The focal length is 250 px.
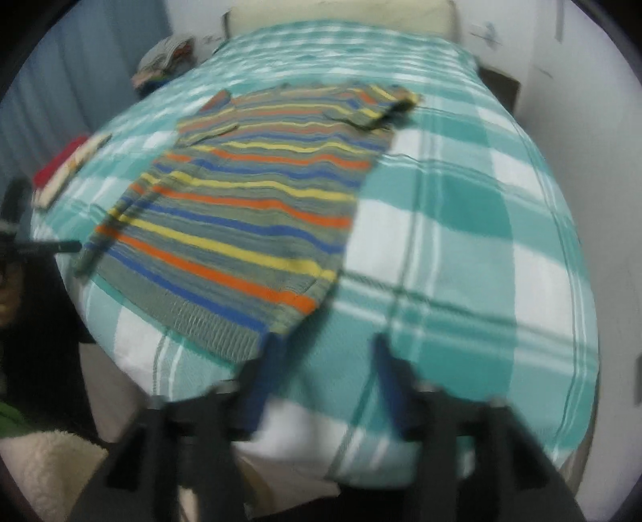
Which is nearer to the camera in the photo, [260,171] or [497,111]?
[260,171]

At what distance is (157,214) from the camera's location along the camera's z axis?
0.243 meters

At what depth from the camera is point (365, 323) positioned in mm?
159

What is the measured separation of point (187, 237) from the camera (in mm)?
218

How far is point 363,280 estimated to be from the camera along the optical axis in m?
0.177

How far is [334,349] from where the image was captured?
0.154 metres

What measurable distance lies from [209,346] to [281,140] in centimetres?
26.3

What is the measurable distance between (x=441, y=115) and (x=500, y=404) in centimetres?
41.2

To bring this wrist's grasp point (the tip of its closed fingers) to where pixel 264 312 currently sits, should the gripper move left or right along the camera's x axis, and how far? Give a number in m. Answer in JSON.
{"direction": "left", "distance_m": 0.043}

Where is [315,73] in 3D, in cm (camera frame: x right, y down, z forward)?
(-2.2, -50.5, 46.4)

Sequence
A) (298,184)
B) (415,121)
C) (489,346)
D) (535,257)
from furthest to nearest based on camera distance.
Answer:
(415,121) → (298,184) → (535,257) → (489,346)

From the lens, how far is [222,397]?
2.92 inches

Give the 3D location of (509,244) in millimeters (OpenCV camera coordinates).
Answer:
(165, -30, 177)

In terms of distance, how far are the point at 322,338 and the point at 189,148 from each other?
0.368 metres

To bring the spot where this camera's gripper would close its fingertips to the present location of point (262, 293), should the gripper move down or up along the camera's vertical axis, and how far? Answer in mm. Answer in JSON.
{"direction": "up", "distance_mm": 25}

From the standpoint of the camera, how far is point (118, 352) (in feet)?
0.545

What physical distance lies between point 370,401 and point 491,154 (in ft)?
1.092

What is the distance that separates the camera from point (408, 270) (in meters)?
0.176

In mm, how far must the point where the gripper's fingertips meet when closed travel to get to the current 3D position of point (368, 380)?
39

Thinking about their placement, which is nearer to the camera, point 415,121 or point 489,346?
point 489,346

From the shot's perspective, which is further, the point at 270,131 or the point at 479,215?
the point at 270,131

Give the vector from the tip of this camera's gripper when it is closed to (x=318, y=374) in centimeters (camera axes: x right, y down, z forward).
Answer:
(-0.5, 2.4, 1.9)

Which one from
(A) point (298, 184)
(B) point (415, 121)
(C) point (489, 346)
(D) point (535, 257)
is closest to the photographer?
(C) point (489, 346)

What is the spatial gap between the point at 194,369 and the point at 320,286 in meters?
0.113

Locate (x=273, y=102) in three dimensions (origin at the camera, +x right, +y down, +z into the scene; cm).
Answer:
(-9.6, -32.9, 37.9)

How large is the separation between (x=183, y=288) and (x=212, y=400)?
149 mm

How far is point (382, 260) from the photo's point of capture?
0.185 meters
